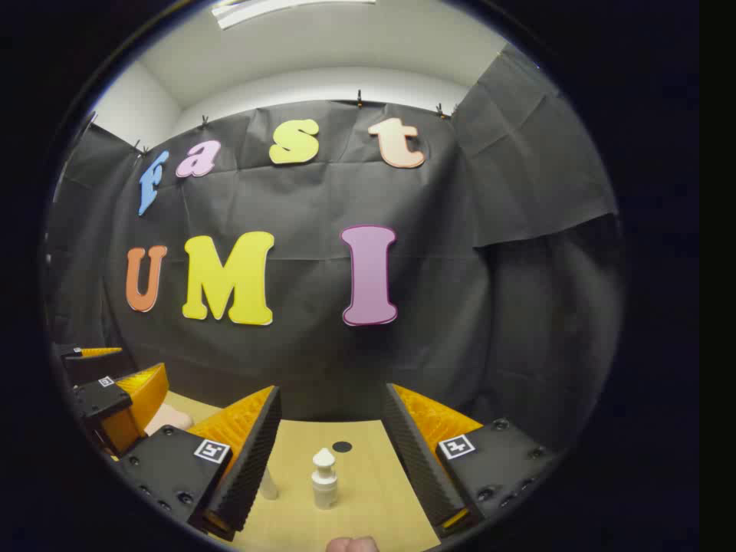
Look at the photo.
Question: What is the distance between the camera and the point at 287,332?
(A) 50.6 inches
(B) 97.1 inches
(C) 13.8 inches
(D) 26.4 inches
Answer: (D) 26.4 inches

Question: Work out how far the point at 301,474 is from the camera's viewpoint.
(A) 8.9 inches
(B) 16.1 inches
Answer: (B) 16.1 inches

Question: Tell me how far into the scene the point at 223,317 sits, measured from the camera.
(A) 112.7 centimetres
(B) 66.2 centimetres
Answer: (B) 66.2 centimetres

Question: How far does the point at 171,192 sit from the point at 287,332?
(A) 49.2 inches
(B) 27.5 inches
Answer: (B) 27.5 inches

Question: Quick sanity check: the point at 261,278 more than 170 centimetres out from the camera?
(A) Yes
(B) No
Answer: (B) No

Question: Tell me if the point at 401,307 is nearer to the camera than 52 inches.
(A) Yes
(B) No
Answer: (A) Yes

